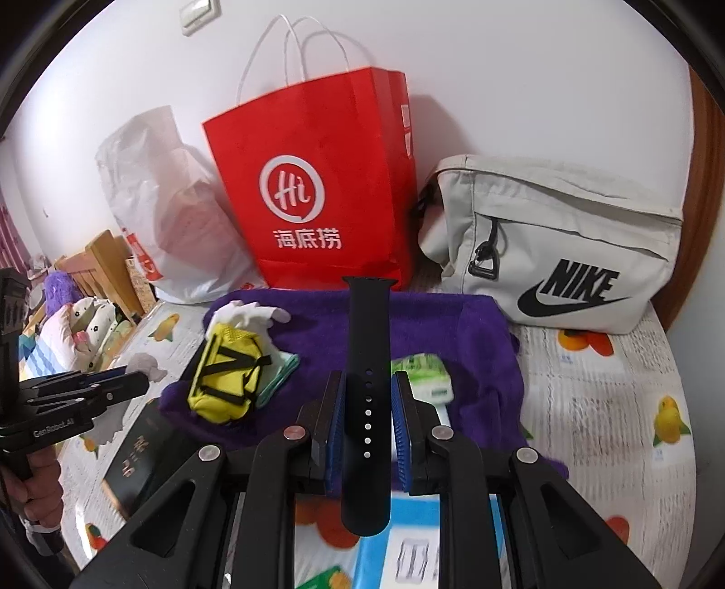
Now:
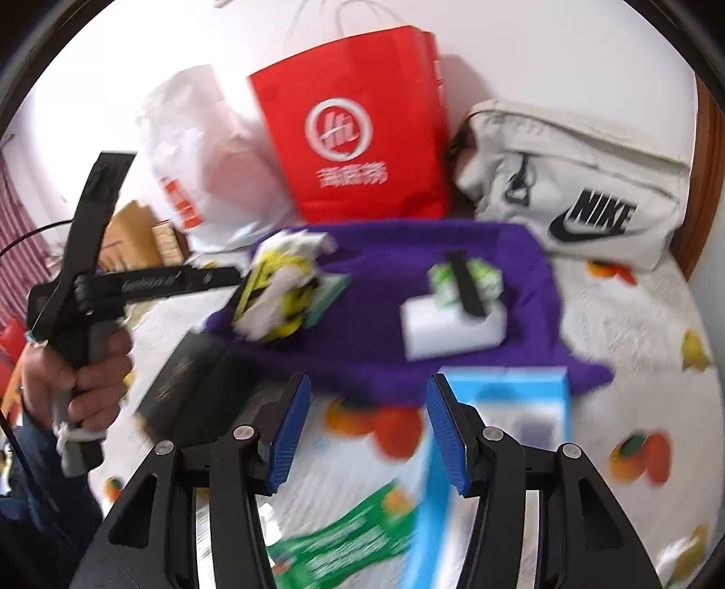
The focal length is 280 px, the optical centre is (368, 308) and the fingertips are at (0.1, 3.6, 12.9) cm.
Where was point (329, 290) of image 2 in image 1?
[279, 370]
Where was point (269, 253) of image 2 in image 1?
[220, 326]
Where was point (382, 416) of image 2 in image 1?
[323, 510]
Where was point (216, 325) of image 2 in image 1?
[171, 399]
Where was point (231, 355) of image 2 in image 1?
[186, 433]
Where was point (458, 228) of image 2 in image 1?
[418, 302]
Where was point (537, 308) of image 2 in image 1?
[495, 400]
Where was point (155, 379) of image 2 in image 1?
[120, 449]
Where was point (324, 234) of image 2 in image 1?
[274, 308]
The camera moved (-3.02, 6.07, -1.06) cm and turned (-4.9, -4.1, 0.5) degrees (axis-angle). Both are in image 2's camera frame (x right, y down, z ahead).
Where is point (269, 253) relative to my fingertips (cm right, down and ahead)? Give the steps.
Same point in image 1: (220, 326)
Lens distortion: too large to triangulate
Depth by eye ≈ 30.8 cm
Right of the camera ≈ -11.6 cm
Down from the camera ≈ -6.3 cm
Offset = (right, down, depth) - fingertips = (-11.6, -6.3, 30.8) - (0.1, 3.6, 12.9) = (-11.7, -9.9, 17.9) cm
Between the fingers? no
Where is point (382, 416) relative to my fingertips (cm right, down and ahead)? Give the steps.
Same point in image 1: (323, 510)
Lens distortion: too large to triangulate
Depth by eye ≈ 21.4 cm
Right of the camera ≈ 1.1 cm
Down from the camera ≈ 8.7 cm
Offset = (right, down, depth) - fingertips = (1.1, 8.7, 21.4) - (0.1, 3.6, 12.9) = (1.0, 5.1, 8.5) cm
Between the fingers? no
